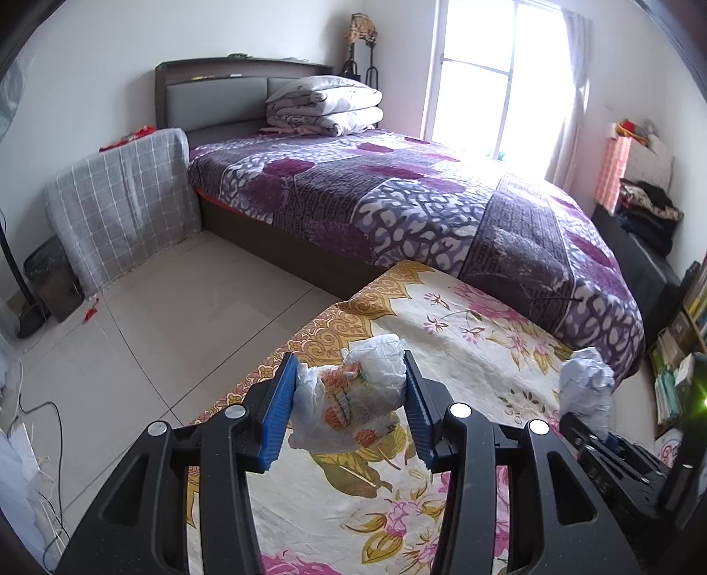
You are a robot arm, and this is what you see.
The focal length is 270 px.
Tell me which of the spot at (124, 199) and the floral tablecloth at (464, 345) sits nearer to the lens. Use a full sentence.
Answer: Measured from the camera, the closer of the spot at (124, 199) and the floral tablecloth at (464, 345) is the floral tablecloth.
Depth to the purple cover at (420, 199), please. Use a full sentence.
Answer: In camera coordinates, the purple cover at (420, 199) has a depth of 25.3 inches.
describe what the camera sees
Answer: A bedroom with a bed by a bright window, and a gripper holding a crumpled whitish bag over a flower-patterned cloth.
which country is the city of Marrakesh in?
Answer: Morocco
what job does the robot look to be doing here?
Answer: picking up a crumpled plastic bag
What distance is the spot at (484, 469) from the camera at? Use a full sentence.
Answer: The z-distance from the camera to the spot at (484, 469) is 2.0 inches.
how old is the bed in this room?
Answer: Can't tell the bed's age from a photo.
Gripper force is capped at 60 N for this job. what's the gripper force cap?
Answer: 60 N
